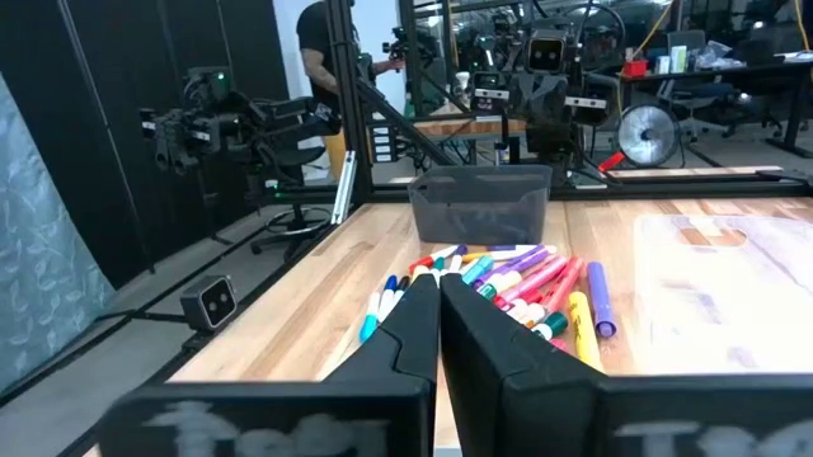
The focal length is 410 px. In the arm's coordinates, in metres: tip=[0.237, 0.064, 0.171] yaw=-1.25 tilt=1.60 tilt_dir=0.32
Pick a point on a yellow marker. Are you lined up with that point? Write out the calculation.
Yellow marker: at (586, 334)
Spot straight below the gripper: below the picture
Offset right in the picture ≈ 0.125 m
Offset up in the picture ≈ 0.215 m
Picture right, in the arm's axes = (cos(yaw), sin(yaw)) = (cos(-1.25), sin(-1.25)) = (0.315, -0.949)
Picture up, in the arm's axes = (-sin(yaw), cos(yaw)) = (0.949, 0.315)
Move = offset right · picture right + offset up · picture up = 0.125 · (0.315, -0.949) + 0.215 · (0.949, 0.315) = (0.243, -0.051) m
Target = tip + move = (0.237, 0.064) + (0.243, -0.051) = (0.480, 0.013) m
Distance to move = √(0.243² + (-0.051)²) = 0.248 m
Lined up (within 0.02 m)? 0.248 ≥ 0.02, so no
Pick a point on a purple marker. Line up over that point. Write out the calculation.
Purple marker: at (602, 310)
Spot straight below the gripper: below the picture
Offset right in the picture ≈ 0.150 m
Offset up in the picture ≈ 0.238 m
Picture right, in the arm's axes = (cos(yaw), sin(yaw)) = (cos(-1.25), sin(-1.25)) = (0.315, -0.949)
Picture up, in the arm's axes = (-sin(yaw), cos(yaw)) = (0.949, 0.315)
Move = offset right · picture right + offset up · picture up = 0.150 · (0.315, -0.949) + 0.238 · (0.949, 0.315) = (0.273, -0.067) m
Target = tip + move = (0.237, 0.064) + (0.273, -0.067) = (0.510, -0.003) m
Distance to move = √(0.273² + (-0.067)²) = 0.281 m
Lined up to begin with (within 0.02 m)? 0.281 ≥ 0.02, so no
